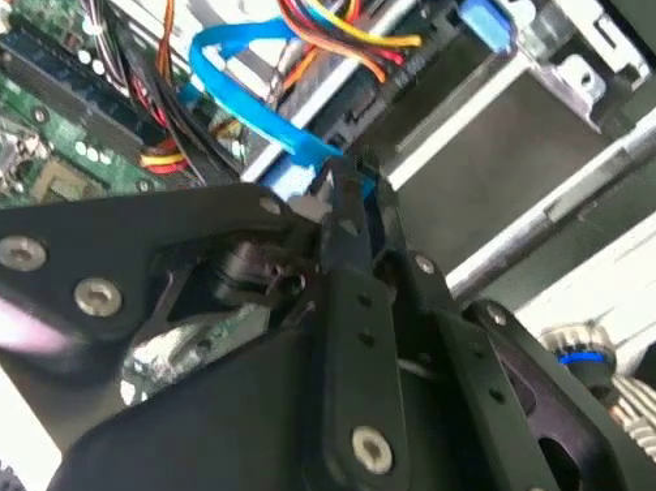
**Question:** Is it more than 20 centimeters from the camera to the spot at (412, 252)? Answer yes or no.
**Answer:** no

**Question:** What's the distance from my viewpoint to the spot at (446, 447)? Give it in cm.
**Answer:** approx. 7.9 centimeters

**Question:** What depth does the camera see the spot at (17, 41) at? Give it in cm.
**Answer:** approx. 27.2 centimeters

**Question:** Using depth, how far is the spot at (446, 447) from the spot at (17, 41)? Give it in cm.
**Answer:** approx. 30.3 centimeters

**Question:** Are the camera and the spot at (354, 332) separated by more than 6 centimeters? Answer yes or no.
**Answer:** yes

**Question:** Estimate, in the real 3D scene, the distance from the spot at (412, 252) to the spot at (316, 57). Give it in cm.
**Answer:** approx. 13.6 centimeters

